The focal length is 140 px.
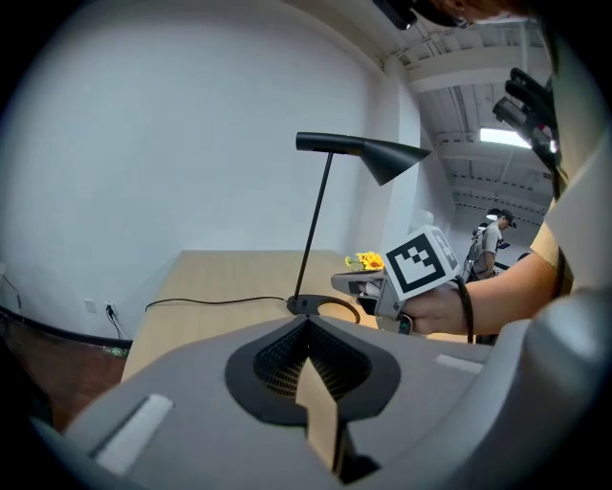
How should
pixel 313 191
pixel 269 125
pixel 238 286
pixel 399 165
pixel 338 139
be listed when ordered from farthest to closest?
pixel 313 191, pixel 269 125, pixel 238 286, pixel 338 139, pixel 399 165

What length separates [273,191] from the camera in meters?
0.773

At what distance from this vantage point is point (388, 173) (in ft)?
0.835

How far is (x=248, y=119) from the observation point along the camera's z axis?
22.73 inches

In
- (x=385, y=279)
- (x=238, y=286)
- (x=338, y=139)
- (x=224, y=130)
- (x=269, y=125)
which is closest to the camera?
(x=385, y=279)

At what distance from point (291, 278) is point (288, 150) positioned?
696 millimetres

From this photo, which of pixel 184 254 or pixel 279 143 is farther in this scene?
pixel 279 143

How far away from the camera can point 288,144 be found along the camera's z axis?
2.390 ft

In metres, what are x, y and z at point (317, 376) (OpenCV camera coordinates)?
(0.020, 0.232, 0.199)

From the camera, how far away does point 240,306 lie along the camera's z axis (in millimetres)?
344

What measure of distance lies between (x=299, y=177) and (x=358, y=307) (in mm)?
754

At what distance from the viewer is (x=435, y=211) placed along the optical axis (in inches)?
96.20

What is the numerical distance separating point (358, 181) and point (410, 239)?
3.647ft

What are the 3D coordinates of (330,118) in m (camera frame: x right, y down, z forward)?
(0.165, -0.865, 0.801)

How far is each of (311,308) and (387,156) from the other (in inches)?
15.92

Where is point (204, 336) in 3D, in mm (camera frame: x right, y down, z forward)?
(-207, 188, 226)

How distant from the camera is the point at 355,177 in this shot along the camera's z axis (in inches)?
41.85

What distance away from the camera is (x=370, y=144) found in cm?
25.6

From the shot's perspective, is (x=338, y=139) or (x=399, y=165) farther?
(x=338, y=139)

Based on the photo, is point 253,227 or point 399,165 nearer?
point 399,165

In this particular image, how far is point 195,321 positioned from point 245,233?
21.92 inches

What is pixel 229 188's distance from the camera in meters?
0.647

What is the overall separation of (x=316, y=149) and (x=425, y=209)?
278.9 cm
